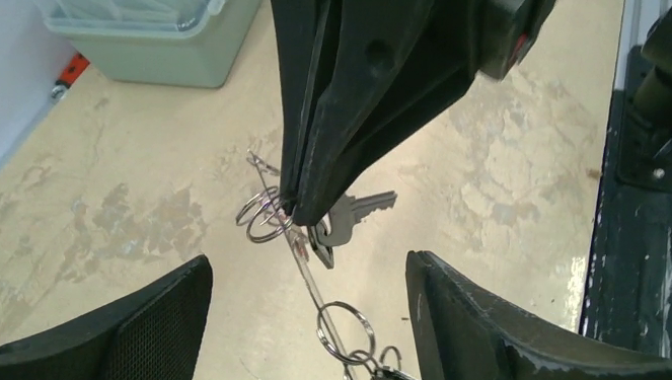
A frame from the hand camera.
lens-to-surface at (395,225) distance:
0.460 m
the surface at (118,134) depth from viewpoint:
0.574 m
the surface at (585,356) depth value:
0.067 m
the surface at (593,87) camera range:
0.513 m
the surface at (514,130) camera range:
0.498 m
